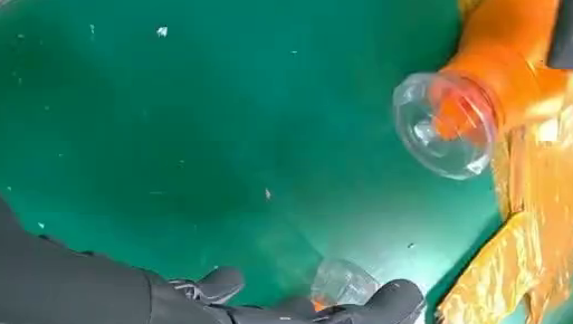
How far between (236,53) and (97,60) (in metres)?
0.055

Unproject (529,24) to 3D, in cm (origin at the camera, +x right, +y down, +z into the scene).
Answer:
(12.4, -7.1, 24.5)

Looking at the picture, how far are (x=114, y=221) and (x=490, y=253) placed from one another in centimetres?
31.0

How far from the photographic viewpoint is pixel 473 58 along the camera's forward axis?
24.7 cm

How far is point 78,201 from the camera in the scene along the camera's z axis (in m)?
0.185

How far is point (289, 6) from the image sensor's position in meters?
0.209

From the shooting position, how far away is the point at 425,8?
10.19 inches

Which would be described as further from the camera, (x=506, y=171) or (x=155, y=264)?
(x=506, y=171)

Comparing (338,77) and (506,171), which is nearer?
(338,77)

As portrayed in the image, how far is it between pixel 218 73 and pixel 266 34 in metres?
0.027

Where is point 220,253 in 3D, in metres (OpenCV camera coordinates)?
(-0.032, 0.044, 0.234)

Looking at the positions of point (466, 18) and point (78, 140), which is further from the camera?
point (466, 18)

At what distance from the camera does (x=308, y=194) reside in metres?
0.256

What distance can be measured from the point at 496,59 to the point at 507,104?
24 millimetres

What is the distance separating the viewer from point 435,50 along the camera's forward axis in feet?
0.906

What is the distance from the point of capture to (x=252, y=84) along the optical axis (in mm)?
212

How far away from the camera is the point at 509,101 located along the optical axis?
238 mm
